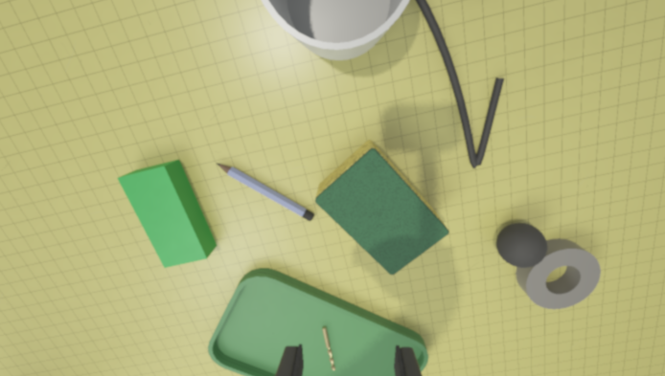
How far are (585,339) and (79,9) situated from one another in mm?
561

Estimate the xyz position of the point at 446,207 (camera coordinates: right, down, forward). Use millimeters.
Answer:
(105, 18, 277)

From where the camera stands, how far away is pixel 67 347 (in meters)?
0.351

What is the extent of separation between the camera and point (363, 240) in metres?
0.248

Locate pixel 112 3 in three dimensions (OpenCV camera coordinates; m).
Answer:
(-0.161, -0.136, 0.235)

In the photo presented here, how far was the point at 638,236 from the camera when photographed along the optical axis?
0.917 ft

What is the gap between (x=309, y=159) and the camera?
0.268 metres

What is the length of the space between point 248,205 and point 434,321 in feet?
0.753

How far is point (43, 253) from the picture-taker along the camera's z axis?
0.310 m

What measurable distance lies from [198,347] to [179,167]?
21.0cm

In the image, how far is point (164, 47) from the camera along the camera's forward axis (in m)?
0.243

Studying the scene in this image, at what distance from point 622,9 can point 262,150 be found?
0.297m

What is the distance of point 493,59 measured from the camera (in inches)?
9.27

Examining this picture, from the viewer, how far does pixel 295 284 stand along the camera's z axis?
30.1cm
